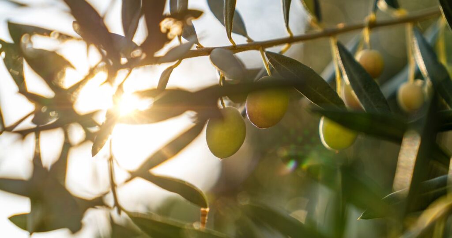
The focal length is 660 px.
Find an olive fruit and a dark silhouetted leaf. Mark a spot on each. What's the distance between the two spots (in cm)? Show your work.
Olive fruit: at (226, 132), depth ≈ 29.7 cm
Dark silhouetted leaf: at (169, 227), depth ≈ 25.9 cm
Offset across the image ≈ 4.2 cm
Depth offset = 29.7 − 25.9 = 3.8 cm
Straight-line distance = √(offset across the image² + depth offset²) = √(4.2² + 3.8²) = 5.7 cm
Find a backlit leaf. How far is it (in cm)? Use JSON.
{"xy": [305, 79], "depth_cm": 28.5}
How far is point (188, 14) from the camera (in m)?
0.283
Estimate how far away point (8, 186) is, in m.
0.283
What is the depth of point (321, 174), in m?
0.330
